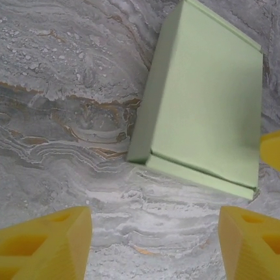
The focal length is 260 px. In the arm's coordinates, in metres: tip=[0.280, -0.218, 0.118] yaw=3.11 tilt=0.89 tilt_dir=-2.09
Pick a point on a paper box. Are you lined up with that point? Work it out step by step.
Paper box: pixel (206, 110)
Spot straight below the gripper: (80, 213)
Error right in the image ≈ 0.082 m
Error up in the image ≈ 0.078 m
Image right, in the arm's axes = (cos(yaw), sin(yaw)) = (cos(3.11), sin(3.11)) = (-1.000, 0.032)
Image up, in the arm's axes = (-sin(yaw), cos(yaw)) = (-0.032, -1.000)
Move = error right * image right + error up * image up = 0.082 * (-1.000, 0.032) + 0.078 * (-0.032, -1.000) = (-0.084, -0.075) m
New position = tip + move = (0.280, -0.218) + (-0.084, -0.075) = (0.196, -0.293) m
Length of the move = sqrt((-0.084)^2 + (-0.075)^2) = 0.113 m
Lined up (within 0.02 m)? 0.113 >= 0.02, so no
